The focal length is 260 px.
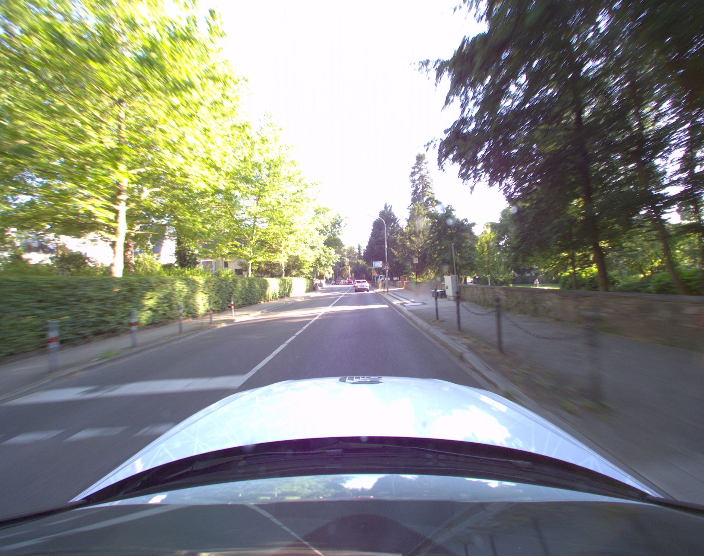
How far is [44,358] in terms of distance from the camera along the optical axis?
6.21m

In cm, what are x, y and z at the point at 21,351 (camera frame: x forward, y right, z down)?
(591, -752, 166)

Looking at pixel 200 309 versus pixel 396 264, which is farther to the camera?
pixel 396 264

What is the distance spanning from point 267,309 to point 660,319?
617 inches

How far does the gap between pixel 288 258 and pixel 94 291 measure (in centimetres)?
2556

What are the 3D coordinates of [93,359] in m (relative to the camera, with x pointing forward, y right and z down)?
(5.94, -5.95, 1.85)

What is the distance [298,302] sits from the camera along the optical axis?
22.5m

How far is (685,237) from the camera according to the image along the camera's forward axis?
5.77m

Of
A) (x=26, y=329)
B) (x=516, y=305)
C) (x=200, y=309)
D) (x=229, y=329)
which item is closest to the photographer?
(x=26, y=329)

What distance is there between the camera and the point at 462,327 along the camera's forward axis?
728cm

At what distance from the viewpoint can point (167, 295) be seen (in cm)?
1046

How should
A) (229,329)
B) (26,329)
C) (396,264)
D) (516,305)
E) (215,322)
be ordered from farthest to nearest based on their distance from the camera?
(396,264) → (215,322) → (229,329) → (516,305) → (26,329)

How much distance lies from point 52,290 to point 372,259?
55619 mm

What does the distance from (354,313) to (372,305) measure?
3.75m

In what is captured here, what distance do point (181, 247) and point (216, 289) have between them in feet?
70.5

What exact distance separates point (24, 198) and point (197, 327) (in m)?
7.71

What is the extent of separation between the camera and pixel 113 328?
26.4ft

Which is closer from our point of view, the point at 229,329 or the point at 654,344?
the point at 654,344

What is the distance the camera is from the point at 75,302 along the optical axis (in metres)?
7.17

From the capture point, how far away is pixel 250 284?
1795 centimetres

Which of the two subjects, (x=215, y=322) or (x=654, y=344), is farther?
(x=215, y=322)

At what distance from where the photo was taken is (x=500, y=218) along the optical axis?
42.1ft

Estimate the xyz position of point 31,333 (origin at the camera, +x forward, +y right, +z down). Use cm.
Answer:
(603, -745, 129)
